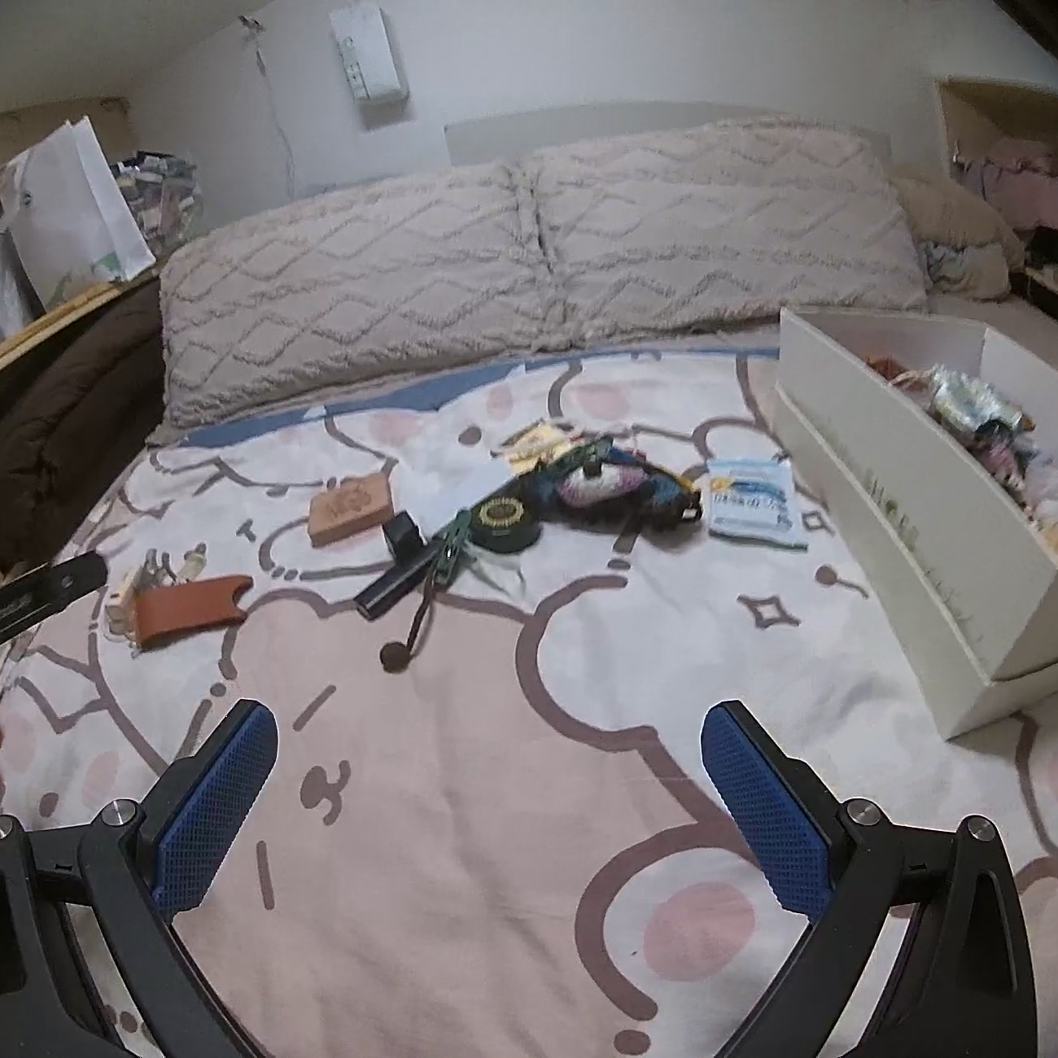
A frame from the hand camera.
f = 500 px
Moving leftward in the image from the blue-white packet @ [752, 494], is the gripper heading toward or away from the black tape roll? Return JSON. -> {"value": "toward"}
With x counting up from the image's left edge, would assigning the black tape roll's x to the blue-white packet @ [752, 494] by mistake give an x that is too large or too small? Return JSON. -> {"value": "too small"}
